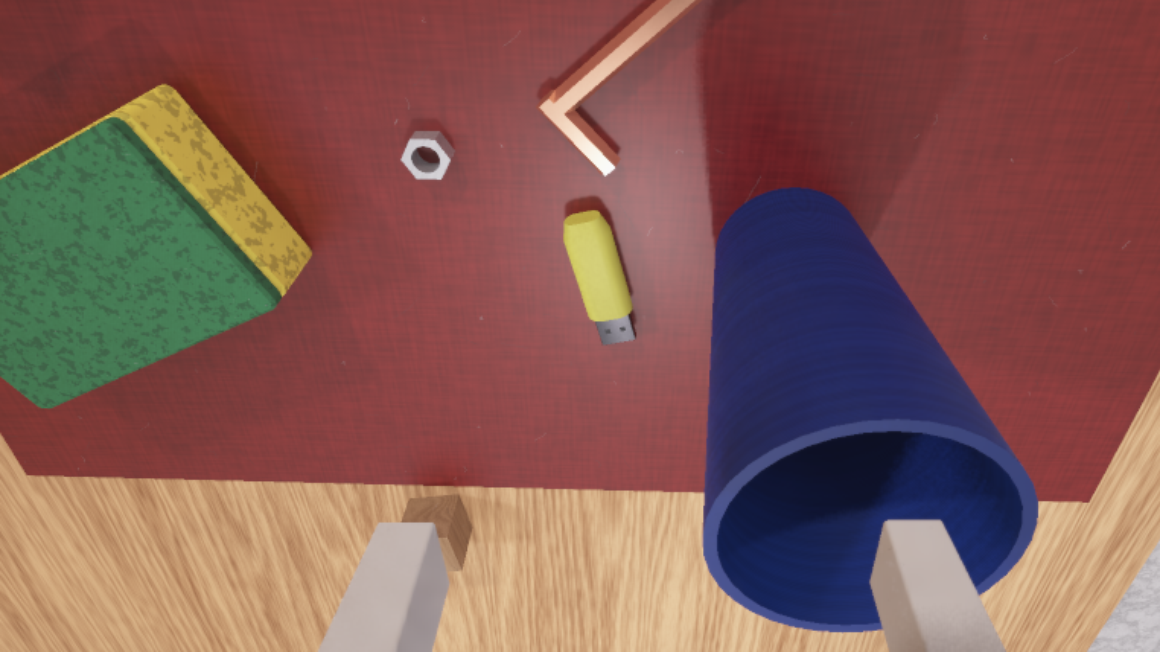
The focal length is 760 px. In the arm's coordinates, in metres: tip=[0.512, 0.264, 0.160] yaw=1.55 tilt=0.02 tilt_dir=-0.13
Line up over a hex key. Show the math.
Hex key: at (634, 44)
Spot straight below the gripper: (656, 164)
Gap right in the image ≈ -0.006 m
Gap up in the image ≈ 0.039 m
Image right, in the arm's axes = (cos(yaw), sin(yaw)) = (cos(1.55), sin(1.55)) = (0.021, 1.000)
Image up, in the arm's axes = (-sin(yaw), cos(yaw)) = (-1.000, 0.021)
Move = gap right · image right + gap up · image up = -0.006 · (0.021, 1.000) + 0.039 · (-1.000, 0.021) = (-0.039, -0.005) m
Target = tip + move = (0.512, 0.264) + (-0.039, -0.005) = (0.473, 0.259) m
Length of the move = √((-0.039)² + (-0.005)²) = 0.039 m
Lined up before moving (within 0.02 m)? 0.039 ≥ 0.02, so no
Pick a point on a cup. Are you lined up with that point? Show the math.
Cup: at (822, 378)
Spot straight below the gripper: (656, 164)
Gap right in the image ≈ 0.033 m
Gap up in the image ≈ -0.001 m
Image right, in the arm's axes = (cos(yaw), sin(yaw)) = (cos(1.55), sin(1.55)) = (0.021, 1.000)
Image up, in the arm's axes = (-sin(yaw), cos(yaw)) = (-1.000, 0.021)
Move = gap right · image right + gap up · image up = 0.033 · (0.021, 1.000) + (-0.001) · (-1.000, 0.021) = (0.002, 0.033) m
Target = tip + move = (0.512, 0.264) + (0.002, 0.033) = (0.514, 0.297) m
Length of the move = √(0.002² + 0.033²) = 0.033 m
Lined up (within 0.02 m)? 0.033 ≥ 0.02, so no
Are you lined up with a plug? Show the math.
Plug: at (600, 276)
Spot straight below the gripper: (656, 164)
Gap right in the image ≈ -0.018 m
Gap up in the image ≈ -0.034 m
Image right, in the arm's axes = (cos(yaw), sin(yaw)) = (cos(1.55), sin(1.55)) = (0.021, 1.000)
Image up, in the arm's axes = (-sin(yaw), cos(yaw)) = (-1.000, 0.021)
Move = gap right · image right + gap up · image up = -0.018 · (0.021, 1.000) + (-0.034) · (-1.000, 0.021) = (0.034, -0.019) m
Target = tip + move = (0.512, 0.264) + (0.034, -0.019) = (0.546, 0.245) m
Length of the move = √(0.034² + (-0.019)²) = 0.039 m
Lined up (within 0.02 m)? 0.039 ≥ 0.02, so no
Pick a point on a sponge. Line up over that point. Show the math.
Sponge: at (131, 250)
Spot straight below the gripper: (656, 164)
Gap right in the image ≈ -0.149 m
Gap up in the image ≈ -0.009 m
Image right, in the arm's axes = (cos(yaw), sin(yaw)) = (cos(1.55), sin(1.55)) = (0.021, 1.000)
Image up, in the arm's axes = (-sin(yaw), cos(yaw)) = (-1.000, 0.021)
Move = gap right · image right + gap up · image up = -0.149 · (0.021, 1.000) + (-0.009) · (-1.000, 0.021) = (0.006, -0.149) m
Target = tip + move = (0.512, 0.264) + (0.006, -0.149) = (0.518, 0.115) m
Length of the move = √(0.006² + (-0.149)²) = 0.149 m
Lined up before moving (within 0.02 m)? 0.149 ≥ 0.02, so no
